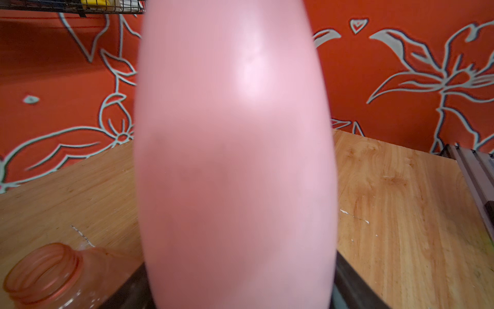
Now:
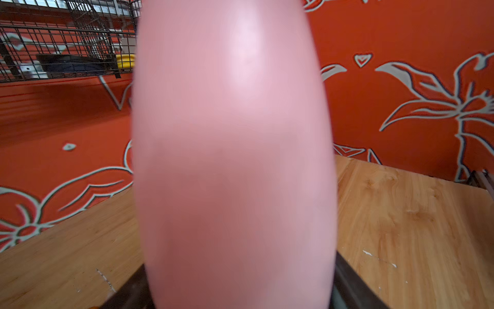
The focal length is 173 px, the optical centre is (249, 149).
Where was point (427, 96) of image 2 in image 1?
[416, 68]
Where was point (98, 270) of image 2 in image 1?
[74, 226]
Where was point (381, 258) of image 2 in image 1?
[355, 216]
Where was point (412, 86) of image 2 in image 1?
[403, 56]
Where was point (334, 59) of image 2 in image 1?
[328, 23]
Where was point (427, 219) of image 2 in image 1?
[401, 184]
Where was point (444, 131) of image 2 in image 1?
[426, 105]
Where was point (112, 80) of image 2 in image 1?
[78, 24]
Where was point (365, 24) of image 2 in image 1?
out of view
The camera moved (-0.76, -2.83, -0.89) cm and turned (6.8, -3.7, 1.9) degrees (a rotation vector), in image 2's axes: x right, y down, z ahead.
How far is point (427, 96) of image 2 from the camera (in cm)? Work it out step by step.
Same point in image 1: (416, 68)
Lens distortion: small, but non-square pixels can throw off triangulation
Estimated depth ≈ 43.1 cm
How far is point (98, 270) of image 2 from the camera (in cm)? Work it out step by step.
Same point in image 1: (74, 226)
Lens distortion: small, but non-square pixels can throw off triangulation
Estimated depth ≈ 27.1 cm
